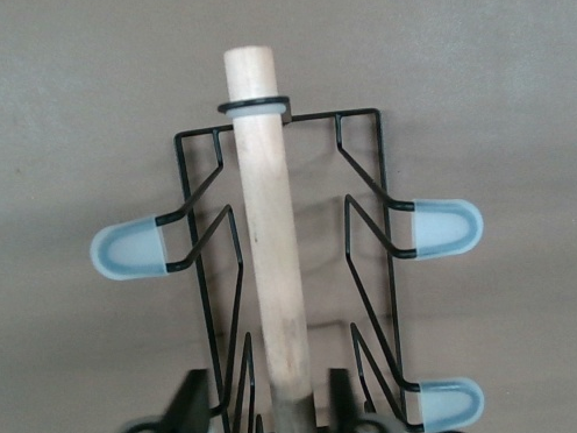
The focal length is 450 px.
Q: How far from the spot at (115, 63) is the spot at (380, 428) in cm?
A: Best guess: 26.8 centimetres.
Q: Determine the additional camera distance of the spot at (390, 32) over the spot at (285, 309). Use cm.
A: Just about 15.2 centimetres.
Q: Please tell me whether the spot at (212, 293) or the spot at (380, 428) is farther from the camera.
A: The spot at (212, 293) is more distant.
